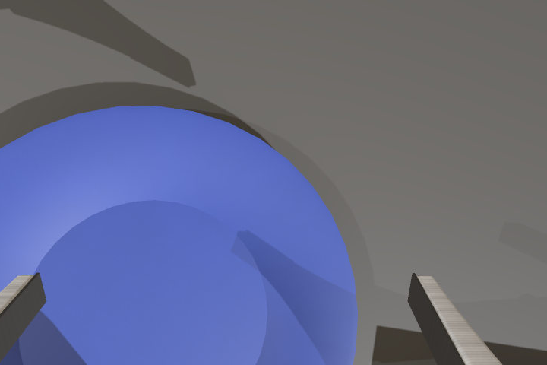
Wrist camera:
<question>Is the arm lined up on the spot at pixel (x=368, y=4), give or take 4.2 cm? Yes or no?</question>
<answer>No.</answer>
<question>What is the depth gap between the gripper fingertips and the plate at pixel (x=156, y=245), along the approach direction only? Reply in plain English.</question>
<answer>Roughly 6.0 cm.</answer>
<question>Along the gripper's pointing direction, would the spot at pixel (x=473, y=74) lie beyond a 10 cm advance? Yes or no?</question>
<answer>Yes.</answer>
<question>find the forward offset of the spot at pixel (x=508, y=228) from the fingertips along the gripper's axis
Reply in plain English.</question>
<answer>Approx. 9.8 cm.</answer>
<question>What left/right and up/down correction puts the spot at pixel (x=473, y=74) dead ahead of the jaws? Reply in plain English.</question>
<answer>Needs 11.6 cm to the right and 3.2 cm up to point at the spot at pixel (x=473, y=74).</answer>
